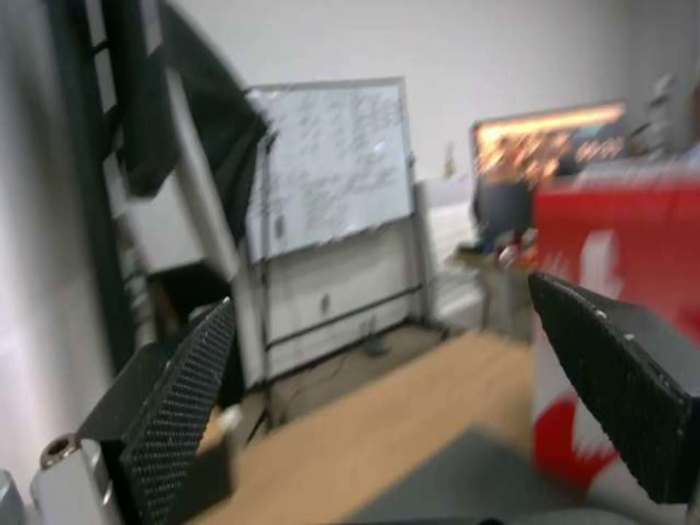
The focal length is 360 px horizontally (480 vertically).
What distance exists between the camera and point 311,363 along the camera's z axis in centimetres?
291.4

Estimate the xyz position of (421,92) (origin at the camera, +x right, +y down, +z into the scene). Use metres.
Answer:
(0.620, -1.132, 3.085)

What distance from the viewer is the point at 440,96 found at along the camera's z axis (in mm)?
3188

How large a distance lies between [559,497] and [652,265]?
9.84 inches

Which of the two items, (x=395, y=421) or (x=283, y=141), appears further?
(x=283, y=141)

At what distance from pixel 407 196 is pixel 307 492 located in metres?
2.729

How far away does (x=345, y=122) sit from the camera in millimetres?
2717

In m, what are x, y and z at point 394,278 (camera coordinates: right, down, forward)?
(0.420, 0.087, 3.325)

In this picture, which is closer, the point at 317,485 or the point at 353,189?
the point at 317,485

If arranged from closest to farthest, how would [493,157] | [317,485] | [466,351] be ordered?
[317,485] < [466,351] < [493,157]

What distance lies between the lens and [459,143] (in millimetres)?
3337

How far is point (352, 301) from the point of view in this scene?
3099mm

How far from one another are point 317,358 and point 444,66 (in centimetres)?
223.0

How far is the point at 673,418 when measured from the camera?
0.221ft

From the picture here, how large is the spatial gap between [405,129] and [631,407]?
3.101m

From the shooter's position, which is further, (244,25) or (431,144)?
(431,144)

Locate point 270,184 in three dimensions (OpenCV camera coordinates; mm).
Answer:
(-550, -420, 2458)

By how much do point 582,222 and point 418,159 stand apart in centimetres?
286.1

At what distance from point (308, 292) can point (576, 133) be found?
78.50 inches

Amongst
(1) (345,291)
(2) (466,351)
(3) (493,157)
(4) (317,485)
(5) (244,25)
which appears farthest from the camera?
(1) (345,291)

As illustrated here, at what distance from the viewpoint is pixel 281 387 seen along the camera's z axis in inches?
103.67

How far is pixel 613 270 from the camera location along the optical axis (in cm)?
34.1

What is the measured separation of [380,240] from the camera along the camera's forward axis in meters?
3.203
